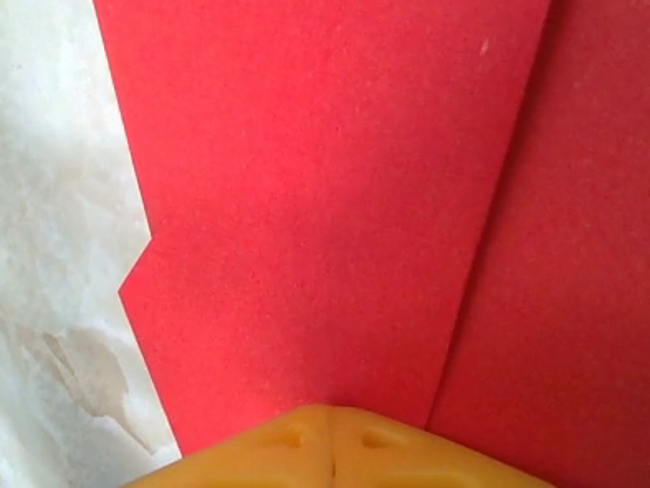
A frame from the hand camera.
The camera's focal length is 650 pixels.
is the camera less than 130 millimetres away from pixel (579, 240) yes
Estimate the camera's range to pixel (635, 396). roughly 62 millimetres
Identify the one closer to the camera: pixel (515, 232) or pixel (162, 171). pixel (515, 232)
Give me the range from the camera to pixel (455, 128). roughly 63 millimetres
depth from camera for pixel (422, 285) roughly 74 millimetres
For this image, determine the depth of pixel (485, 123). roughly 61 millimetres
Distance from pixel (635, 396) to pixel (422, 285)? roughly 24 millimetres
